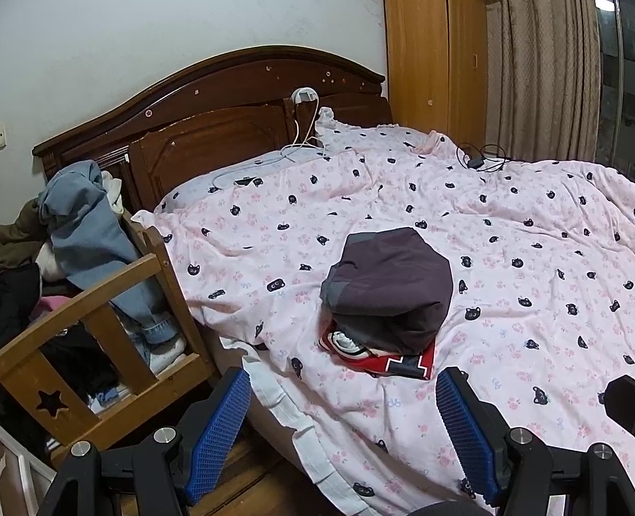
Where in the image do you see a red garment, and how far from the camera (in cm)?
(403,362), 38.9 cm

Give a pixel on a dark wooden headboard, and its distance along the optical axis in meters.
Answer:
[216, 120], 1.045 meters

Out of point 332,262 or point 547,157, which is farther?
point 547,157

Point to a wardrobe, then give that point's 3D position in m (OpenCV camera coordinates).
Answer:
(436, 53), at (0.613, -1.138, 1.354)

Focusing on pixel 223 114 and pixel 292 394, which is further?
pixel 223 114

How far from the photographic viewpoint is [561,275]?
55.3 cm

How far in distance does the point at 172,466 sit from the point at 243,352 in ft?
1.41

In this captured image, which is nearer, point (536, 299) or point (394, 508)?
point (394, 508)

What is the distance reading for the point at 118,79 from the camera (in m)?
0.80

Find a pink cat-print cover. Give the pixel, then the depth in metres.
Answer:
[568,263], 0.602 metres

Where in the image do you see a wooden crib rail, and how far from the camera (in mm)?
(78, 310), 375 mm

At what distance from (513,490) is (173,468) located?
8.5cm

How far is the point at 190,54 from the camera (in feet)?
3.06

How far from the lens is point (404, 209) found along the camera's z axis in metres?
0.89

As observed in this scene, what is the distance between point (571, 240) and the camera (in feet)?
2.31

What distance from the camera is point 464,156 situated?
119.0 centimetres

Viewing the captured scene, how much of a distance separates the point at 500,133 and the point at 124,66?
221.7cm

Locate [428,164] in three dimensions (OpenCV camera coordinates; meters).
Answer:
(0.385, -0.340, 1.024)

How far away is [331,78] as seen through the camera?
1.38m

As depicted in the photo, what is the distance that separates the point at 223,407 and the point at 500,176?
112.4 cm

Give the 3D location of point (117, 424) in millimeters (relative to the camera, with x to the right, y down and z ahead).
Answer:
(-401, 309, 455)

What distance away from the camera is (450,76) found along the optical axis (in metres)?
1.37
